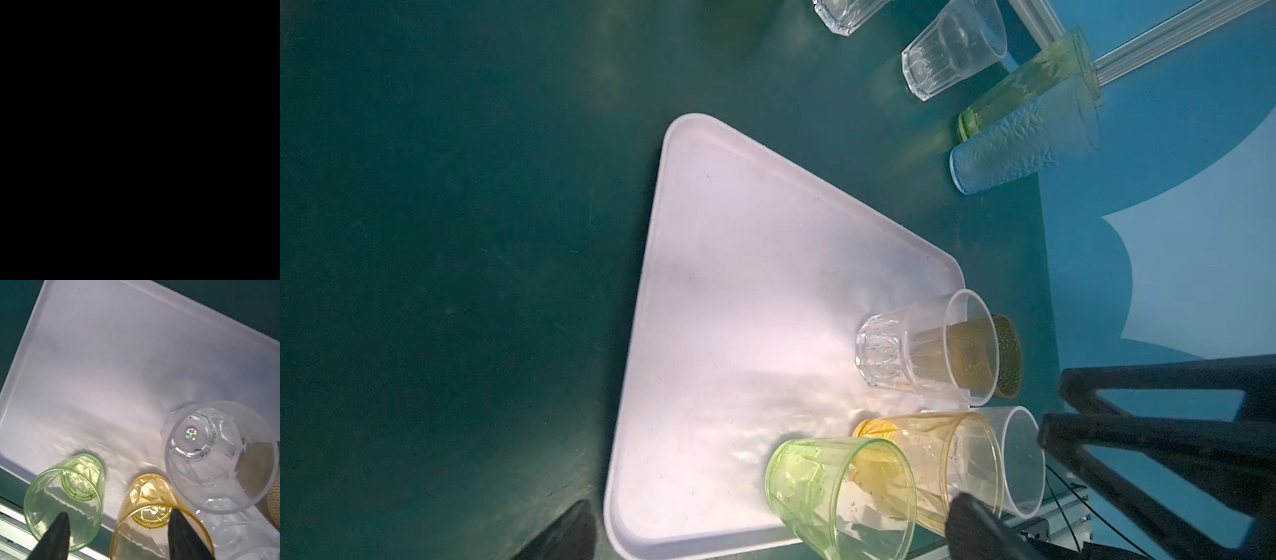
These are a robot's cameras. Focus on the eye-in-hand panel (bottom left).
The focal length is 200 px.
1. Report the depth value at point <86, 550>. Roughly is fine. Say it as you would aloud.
twenty-seven centimetres
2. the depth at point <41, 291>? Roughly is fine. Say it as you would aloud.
twenty-two centimetres
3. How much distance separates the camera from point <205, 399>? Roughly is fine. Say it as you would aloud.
twenty-five centimetres
